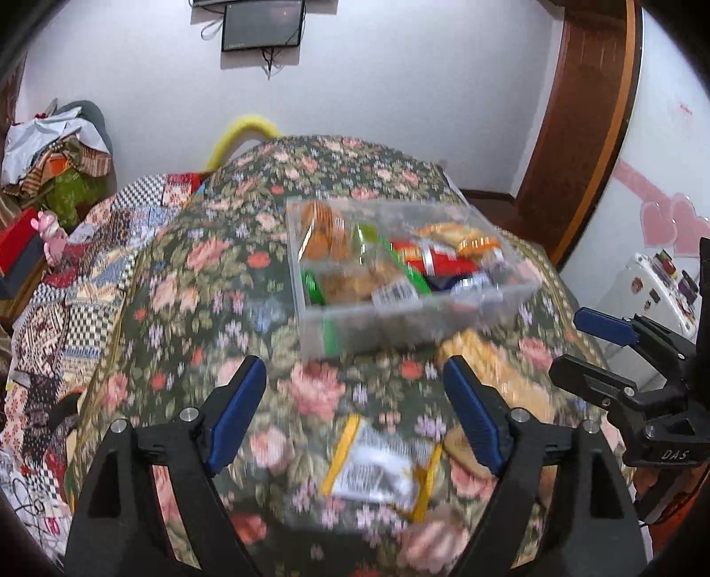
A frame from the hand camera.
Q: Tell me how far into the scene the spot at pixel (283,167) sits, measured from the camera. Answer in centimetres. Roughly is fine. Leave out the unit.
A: 55
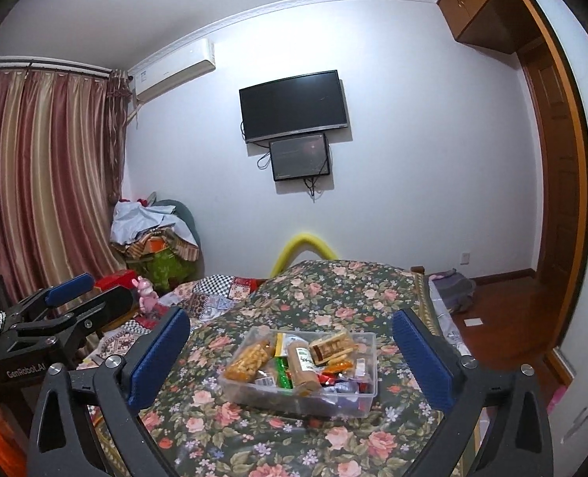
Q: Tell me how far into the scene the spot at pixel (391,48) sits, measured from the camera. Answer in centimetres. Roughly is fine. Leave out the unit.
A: 126
